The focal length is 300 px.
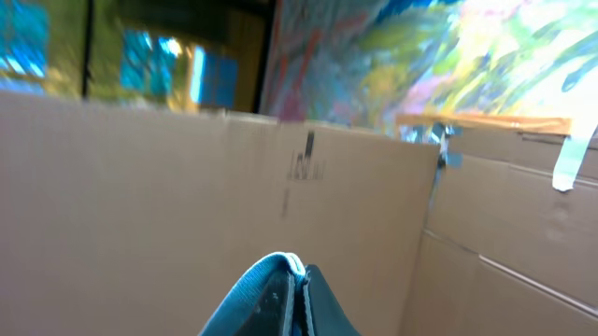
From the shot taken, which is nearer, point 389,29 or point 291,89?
point 389,29

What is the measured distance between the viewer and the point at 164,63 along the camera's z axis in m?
2.291

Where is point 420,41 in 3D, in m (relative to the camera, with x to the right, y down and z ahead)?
(0.481, -0.512, 1.213)

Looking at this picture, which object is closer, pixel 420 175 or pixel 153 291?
pixel 153 291

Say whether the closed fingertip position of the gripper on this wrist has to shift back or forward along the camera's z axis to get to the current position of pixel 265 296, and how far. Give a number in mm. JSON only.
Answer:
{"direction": "back", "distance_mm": 26}

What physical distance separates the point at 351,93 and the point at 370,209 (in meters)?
0.786

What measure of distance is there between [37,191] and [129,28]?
2.093m

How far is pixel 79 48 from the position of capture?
2013 mm

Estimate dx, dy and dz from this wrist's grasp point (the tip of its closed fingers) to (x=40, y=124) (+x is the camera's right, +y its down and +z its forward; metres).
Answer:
(-0.402, -0.102, 0.371)

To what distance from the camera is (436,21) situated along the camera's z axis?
115.2 centimetres

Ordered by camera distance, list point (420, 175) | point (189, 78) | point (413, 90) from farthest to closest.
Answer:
point (189, 78) → point (413, 90) → point (420, 175)

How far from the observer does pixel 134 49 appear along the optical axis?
2170 mm

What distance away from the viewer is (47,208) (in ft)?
1.621

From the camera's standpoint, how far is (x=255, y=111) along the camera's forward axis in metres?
2.575

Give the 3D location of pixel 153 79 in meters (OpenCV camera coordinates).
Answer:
(-1.103, -0.671, 2.273)

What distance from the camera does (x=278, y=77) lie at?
221.2 centimetres

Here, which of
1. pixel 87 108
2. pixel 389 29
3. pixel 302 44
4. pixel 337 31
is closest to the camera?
pixel 87 108

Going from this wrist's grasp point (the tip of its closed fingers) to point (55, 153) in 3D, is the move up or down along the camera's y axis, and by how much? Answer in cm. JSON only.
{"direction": "up", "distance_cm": 5.8}

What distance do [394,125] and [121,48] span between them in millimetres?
1979

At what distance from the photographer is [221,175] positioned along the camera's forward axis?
649 mm

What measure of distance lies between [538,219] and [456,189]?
0.248m

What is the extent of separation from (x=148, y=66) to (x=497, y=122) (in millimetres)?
2258

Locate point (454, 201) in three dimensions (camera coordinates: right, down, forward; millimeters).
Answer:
(528, 111, 1035)

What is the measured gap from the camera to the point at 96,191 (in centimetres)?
52.7

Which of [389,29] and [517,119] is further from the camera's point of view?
[389,29]

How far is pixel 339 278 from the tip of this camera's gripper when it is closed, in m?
0.907

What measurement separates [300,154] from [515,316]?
77.8 cm
